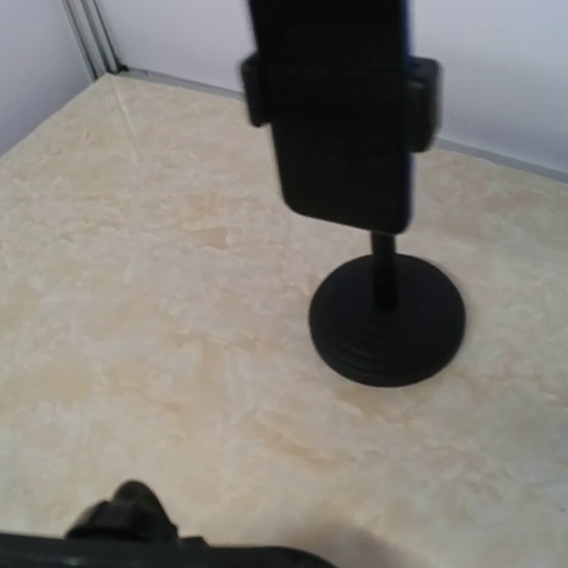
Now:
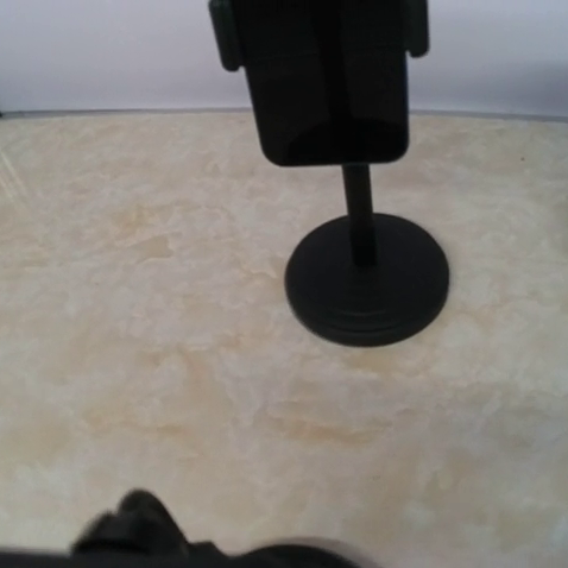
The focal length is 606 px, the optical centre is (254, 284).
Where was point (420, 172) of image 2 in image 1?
[477, 225]
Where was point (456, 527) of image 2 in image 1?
out of view
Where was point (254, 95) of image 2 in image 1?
[278, 149]
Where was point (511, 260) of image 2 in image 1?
[529, 337]
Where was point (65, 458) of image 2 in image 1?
[81, 405]
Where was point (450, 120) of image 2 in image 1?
[529, 177]
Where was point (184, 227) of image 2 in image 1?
[246, 224]
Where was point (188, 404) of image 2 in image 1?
[193, 389]
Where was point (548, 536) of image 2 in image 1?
out of view
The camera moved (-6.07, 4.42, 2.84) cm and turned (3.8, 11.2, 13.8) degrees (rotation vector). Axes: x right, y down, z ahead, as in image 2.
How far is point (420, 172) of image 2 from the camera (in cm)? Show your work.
Match in image 1: (477, 225)
Lens distortion: too large to triangulate
Estimated depth ~ 48.3 cm
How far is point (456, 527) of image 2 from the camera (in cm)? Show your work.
Match in image 1: out of view, so can't triangulate
Estimated depth ~ 29.6 cm
